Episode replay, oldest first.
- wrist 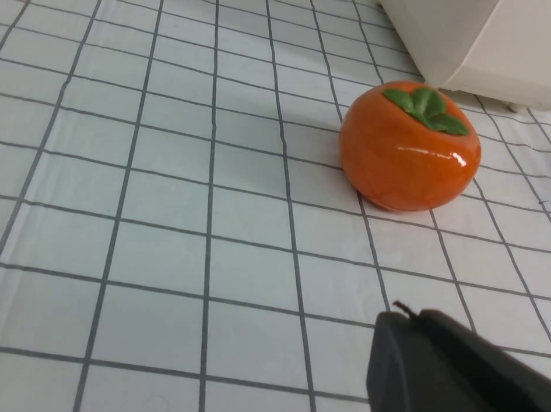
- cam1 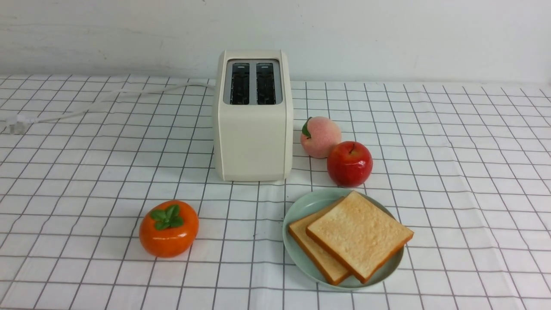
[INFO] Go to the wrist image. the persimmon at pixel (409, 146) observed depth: 275 mm
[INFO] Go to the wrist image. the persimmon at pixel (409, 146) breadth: 77 mm
